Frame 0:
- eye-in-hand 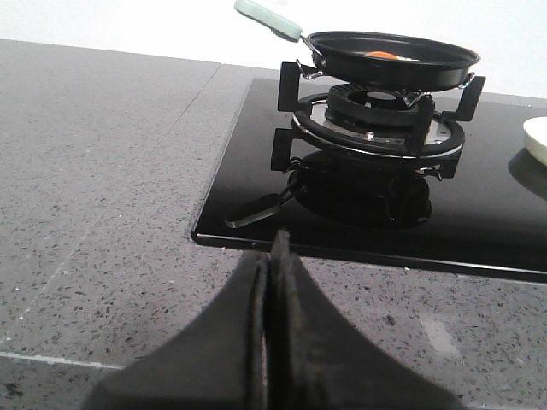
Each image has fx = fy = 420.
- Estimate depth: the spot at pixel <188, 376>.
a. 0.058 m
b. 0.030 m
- a
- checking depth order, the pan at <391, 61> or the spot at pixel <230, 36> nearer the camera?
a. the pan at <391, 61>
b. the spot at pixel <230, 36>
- a
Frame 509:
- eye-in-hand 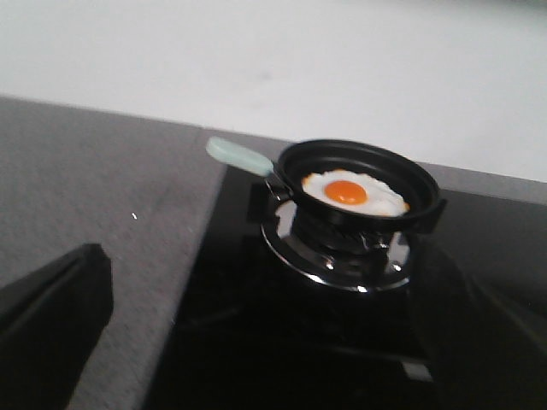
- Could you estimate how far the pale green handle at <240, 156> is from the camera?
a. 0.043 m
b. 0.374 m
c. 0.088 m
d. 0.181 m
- b
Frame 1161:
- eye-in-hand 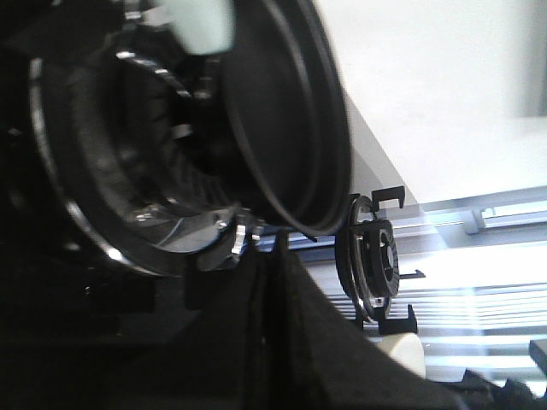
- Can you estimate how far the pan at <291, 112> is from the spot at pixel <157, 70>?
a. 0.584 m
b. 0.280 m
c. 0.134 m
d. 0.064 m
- c
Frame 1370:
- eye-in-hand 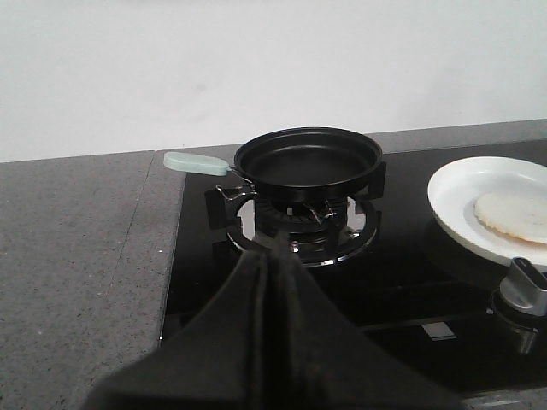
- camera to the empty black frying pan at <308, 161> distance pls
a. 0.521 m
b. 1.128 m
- a
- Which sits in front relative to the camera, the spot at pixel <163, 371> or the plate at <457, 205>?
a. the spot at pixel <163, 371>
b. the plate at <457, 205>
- a
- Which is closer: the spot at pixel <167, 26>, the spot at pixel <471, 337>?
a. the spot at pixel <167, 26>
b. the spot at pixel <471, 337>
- b
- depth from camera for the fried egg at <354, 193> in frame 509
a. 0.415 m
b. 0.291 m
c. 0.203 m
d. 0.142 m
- a
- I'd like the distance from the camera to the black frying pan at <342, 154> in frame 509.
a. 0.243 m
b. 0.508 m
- b
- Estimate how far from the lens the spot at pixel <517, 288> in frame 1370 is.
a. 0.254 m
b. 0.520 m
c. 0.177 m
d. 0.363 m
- d
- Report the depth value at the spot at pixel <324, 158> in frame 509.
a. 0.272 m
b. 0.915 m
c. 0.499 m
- c
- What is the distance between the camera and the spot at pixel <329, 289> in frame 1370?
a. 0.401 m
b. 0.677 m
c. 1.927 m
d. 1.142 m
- a
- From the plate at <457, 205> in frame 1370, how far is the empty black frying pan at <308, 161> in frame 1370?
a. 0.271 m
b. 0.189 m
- b
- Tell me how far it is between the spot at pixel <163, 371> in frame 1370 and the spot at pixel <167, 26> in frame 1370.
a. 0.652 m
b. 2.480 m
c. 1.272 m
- a
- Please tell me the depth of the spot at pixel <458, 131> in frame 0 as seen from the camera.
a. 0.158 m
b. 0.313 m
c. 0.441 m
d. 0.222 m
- c
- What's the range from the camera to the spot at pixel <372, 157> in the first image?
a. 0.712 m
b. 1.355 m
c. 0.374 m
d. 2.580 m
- c
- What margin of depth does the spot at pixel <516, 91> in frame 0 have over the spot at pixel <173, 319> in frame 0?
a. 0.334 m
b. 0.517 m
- b
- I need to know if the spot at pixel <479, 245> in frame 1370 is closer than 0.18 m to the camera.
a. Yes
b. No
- b
